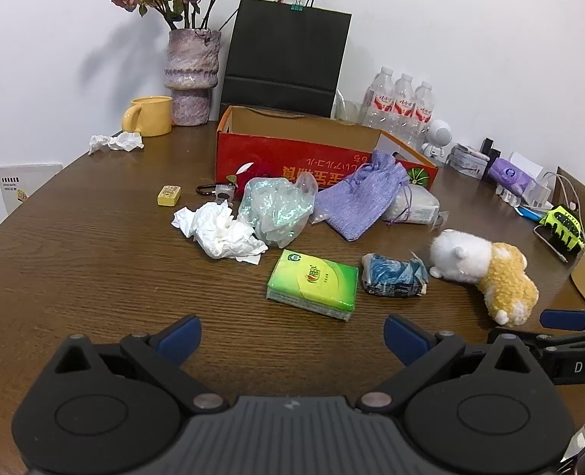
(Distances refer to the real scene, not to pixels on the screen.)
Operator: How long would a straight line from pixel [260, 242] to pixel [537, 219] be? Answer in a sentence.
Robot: My estimate is 75.6 cm.
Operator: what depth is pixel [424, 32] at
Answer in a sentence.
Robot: I'd say 59.1 cm.
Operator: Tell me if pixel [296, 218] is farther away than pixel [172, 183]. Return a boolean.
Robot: False
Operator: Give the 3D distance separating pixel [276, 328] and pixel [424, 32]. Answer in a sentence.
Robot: The distance is about 84.6 cm.
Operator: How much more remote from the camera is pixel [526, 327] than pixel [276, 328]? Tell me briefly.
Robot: Approximately 3.2 cm.
